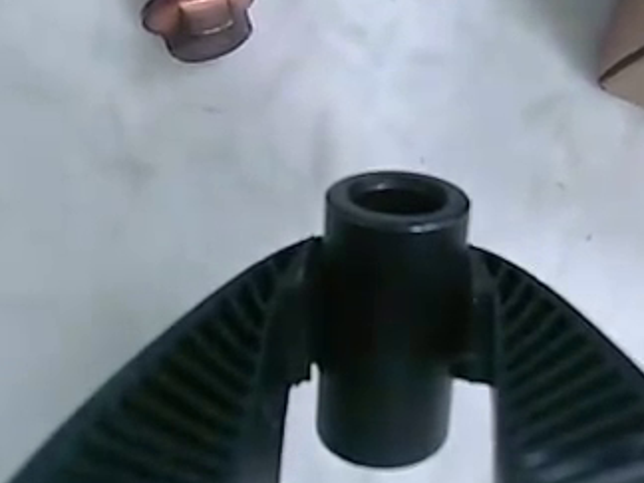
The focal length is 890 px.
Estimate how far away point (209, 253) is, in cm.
16.4
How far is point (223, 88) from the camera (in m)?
0.169
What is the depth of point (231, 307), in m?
0.112
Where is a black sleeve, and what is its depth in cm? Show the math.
Pixel: (394, 324)
Edges: (389, 171), (389, 466)
Size in pixels = 466 − 171 = 295 px
Actual size ≈ 4.2 cm
Depth = focal length × actual size / size in pixels = 890 × 4.2 / 295 = 12.7 cm
